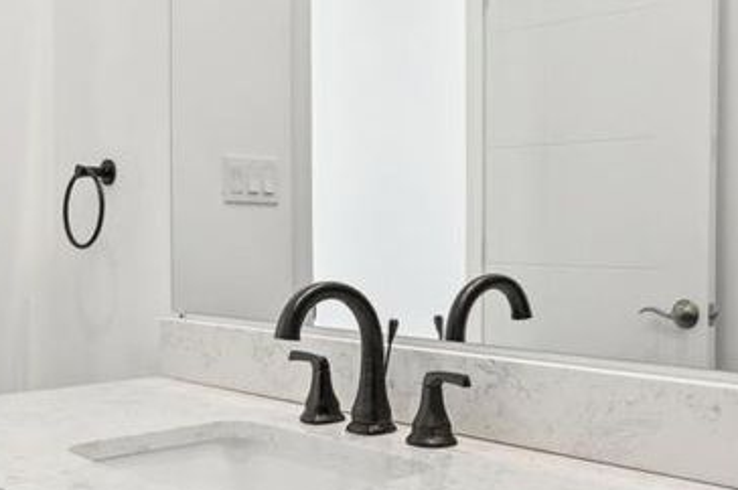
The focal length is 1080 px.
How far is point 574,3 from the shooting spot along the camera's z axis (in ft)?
4.28

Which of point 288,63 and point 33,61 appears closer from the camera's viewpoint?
point 288,63

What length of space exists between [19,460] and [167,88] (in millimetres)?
852

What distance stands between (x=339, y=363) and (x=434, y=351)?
0.18m

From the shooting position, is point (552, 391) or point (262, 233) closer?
point (552, 391)

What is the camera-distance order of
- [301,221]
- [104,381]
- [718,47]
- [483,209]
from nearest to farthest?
[718,47]
[483,209]
[301,221]
[104,381]

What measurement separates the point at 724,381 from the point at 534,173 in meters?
0.36

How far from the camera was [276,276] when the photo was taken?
1.74 m

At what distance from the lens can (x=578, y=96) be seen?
1306 mm

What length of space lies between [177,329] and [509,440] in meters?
0.76

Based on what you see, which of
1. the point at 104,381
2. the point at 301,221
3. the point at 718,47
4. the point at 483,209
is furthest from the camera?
the point at 104,381

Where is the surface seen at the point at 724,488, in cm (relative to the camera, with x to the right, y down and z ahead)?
(36, 25, 110)

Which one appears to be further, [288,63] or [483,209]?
[288,63]

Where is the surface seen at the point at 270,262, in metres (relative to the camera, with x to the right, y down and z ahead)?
(-0.16, 0.03, 1.75)

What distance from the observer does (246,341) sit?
174 centimetres

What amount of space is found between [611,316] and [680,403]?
147 mm

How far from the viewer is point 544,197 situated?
52.8 inches

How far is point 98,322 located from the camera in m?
2.10

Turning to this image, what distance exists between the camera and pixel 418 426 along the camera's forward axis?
1.32 meters

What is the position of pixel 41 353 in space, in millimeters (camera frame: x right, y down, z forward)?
(-665, 219, 2171)

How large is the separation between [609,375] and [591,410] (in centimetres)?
5

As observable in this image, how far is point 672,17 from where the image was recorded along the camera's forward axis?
121 cm

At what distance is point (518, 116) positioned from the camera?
4.51 ft
